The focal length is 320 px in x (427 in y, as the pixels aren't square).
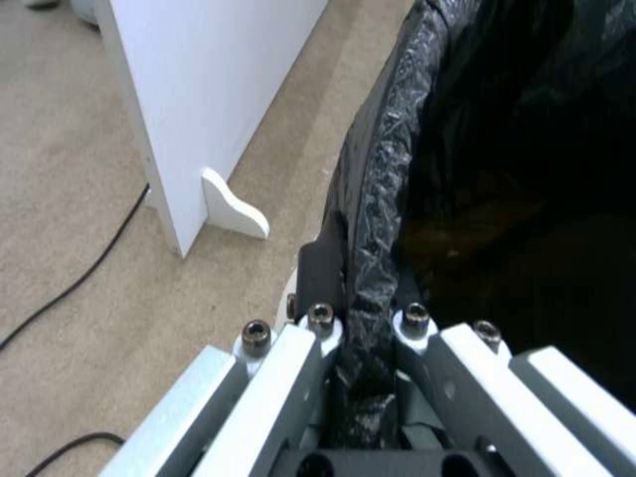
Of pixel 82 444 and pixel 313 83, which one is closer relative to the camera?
pixel 82 444

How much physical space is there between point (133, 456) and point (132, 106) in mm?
487

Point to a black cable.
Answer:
[73, 286]

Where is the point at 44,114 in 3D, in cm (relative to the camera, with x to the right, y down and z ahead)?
(-77.4, -26.5, 91.5)

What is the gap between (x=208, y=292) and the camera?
0.642 meters

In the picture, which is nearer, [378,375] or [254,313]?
[378,375]

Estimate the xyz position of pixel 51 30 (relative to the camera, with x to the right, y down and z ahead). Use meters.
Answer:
(-0.969, -0.568, 1.174)

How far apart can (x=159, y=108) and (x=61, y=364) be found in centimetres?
37.2

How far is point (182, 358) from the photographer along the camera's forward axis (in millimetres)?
569

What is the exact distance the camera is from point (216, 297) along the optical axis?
0.638m

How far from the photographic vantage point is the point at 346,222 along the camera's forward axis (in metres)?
0.117

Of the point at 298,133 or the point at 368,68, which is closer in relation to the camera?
the point at 298,133

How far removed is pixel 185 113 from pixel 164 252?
23.8 cm

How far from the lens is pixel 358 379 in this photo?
0.295 feet

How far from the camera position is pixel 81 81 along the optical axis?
1.016 m

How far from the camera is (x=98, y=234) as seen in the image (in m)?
0.702

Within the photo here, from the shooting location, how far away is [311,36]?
1.272m

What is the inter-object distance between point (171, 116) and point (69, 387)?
376 mm
